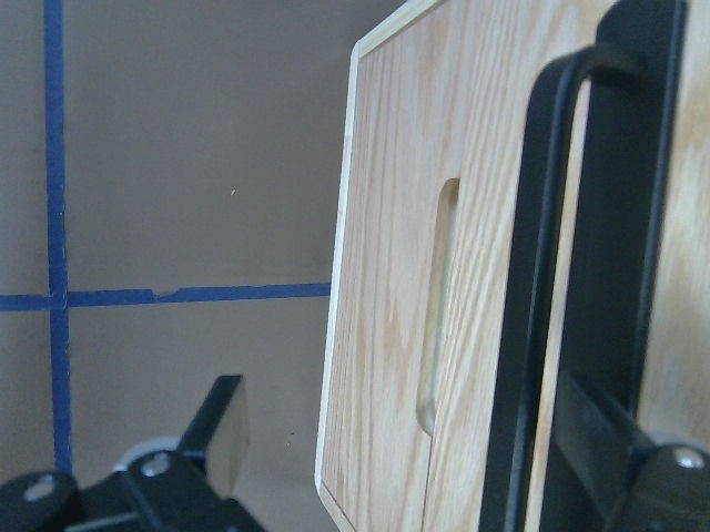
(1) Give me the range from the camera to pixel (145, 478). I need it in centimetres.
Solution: 9.5 cm
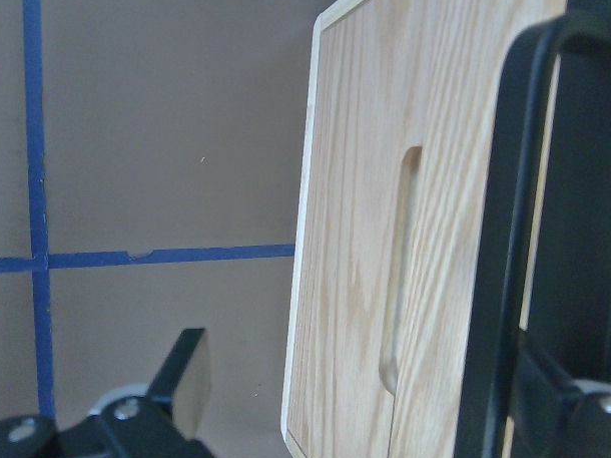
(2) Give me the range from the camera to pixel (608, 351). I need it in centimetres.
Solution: 12.6 cm
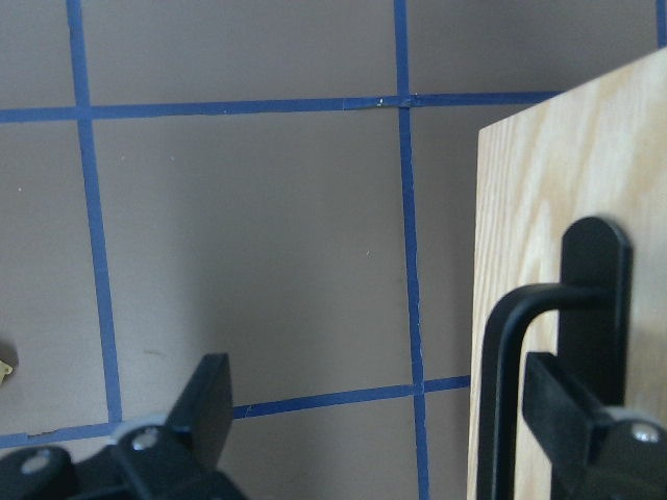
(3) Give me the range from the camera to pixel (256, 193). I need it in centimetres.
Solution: 37.3 cm
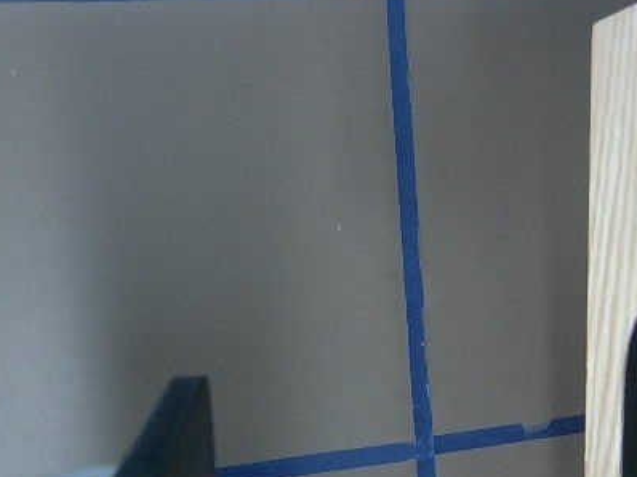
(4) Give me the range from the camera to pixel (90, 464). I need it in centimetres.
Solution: 36.6 cm
